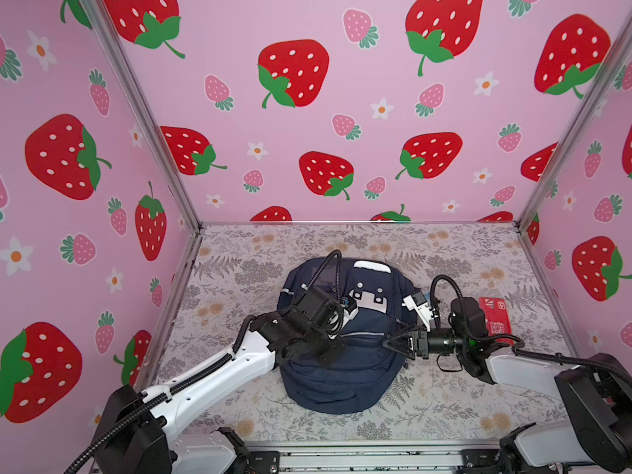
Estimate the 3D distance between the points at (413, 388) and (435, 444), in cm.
13.2
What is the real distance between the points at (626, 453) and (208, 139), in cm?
112.8
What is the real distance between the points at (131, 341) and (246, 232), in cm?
49.5
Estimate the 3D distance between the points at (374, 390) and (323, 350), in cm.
20.0
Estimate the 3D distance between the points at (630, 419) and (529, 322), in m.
0.570
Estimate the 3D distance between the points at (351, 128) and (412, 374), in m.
0.709
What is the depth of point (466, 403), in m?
0.848
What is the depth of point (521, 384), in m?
0.593
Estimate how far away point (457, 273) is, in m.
1.109
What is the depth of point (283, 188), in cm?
117.7
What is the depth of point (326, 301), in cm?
62.5
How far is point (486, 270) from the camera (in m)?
1.116
